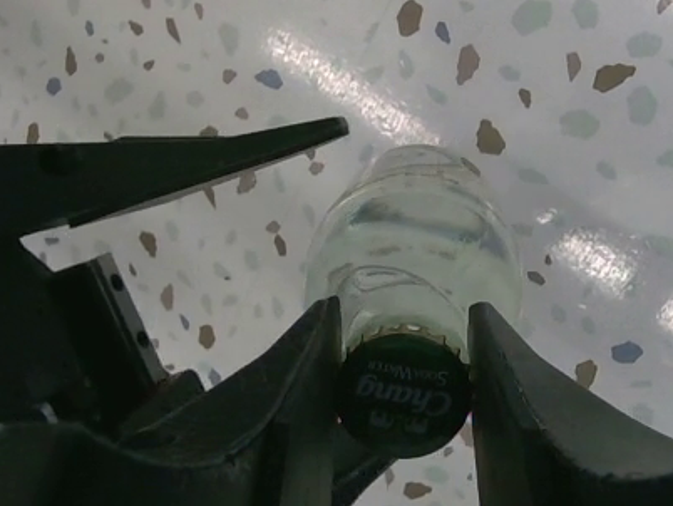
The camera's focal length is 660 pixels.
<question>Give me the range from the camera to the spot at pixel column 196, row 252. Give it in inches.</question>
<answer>18.2</answer>
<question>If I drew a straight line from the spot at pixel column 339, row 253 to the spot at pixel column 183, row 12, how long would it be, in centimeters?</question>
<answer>30.2</answer>
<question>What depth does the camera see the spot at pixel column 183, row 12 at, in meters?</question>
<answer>0.419</answer>
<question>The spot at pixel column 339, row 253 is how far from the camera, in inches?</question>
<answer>6.9</answer>
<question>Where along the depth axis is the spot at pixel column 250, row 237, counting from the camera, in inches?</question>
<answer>17.2</answer>
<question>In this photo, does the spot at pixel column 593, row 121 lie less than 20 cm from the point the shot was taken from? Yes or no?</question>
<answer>No</answer>
